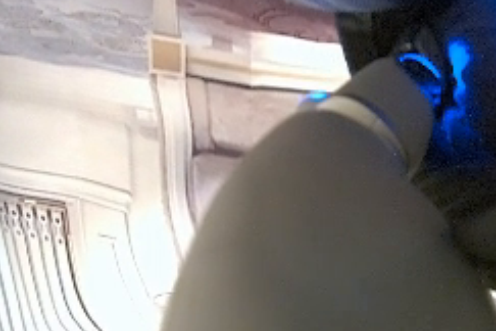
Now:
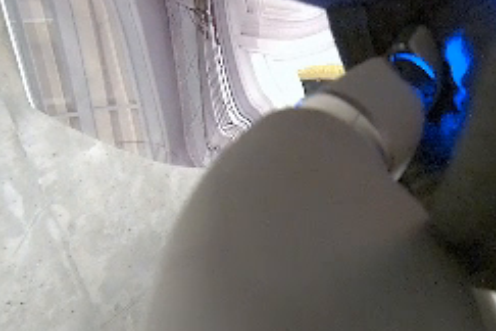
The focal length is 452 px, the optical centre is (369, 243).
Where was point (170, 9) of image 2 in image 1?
out of view
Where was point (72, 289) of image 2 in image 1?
out of view
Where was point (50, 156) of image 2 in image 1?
out of view
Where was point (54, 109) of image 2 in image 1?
out of view
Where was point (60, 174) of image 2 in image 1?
out of view
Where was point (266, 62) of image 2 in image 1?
out of view
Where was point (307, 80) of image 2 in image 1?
out of view
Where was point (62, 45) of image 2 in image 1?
out of view
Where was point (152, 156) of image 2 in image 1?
out of view
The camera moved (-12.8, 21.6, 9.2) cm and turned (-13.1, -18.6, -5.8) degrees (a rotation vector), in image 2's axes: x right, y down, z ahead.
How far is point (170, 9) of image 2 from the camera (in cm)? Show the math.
Match in image 1: out of view, so can't triangulate
Estimated depth ≈ 67.5 cm
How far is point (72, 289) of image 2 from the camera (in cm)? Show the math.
Match in image 1: out of view, so can't triangulate
Estimated depth ≈ 103.5 cm
